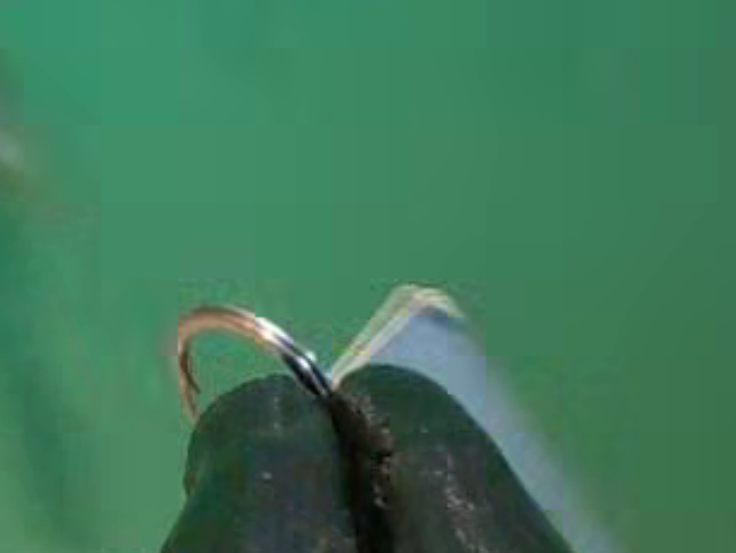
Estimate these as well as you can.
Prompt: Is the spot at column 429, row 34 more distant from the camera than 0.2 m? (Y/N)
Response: Y

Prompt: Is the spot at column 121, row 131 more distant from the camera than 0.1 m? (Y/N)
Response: Y

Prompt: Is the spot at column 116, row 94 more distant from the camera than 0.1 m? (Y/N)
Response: Y

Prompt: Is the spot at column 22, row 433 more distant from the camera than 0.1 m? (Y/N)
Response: Y

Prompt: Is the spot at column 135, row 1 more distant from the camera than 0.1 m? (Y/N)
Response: Y

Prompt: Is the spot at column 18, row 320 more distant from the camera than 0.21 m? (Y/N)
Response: Y

